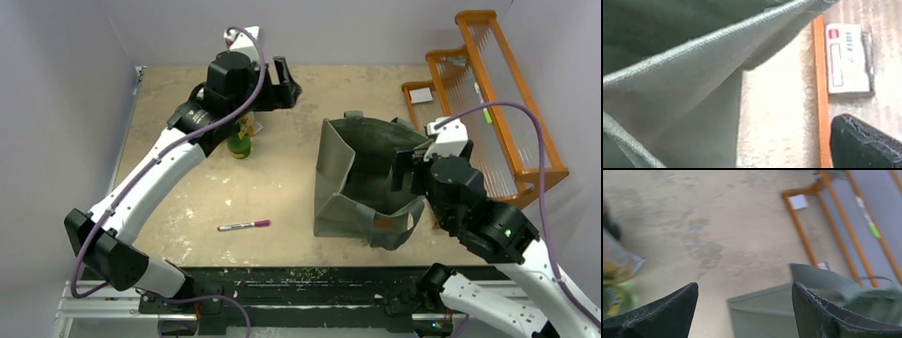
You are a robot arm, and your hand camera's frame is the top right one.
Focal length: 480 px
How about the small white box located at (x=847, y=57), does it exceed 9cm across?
no

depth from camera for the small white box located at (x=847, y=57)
Its depth is about 45.2cm.

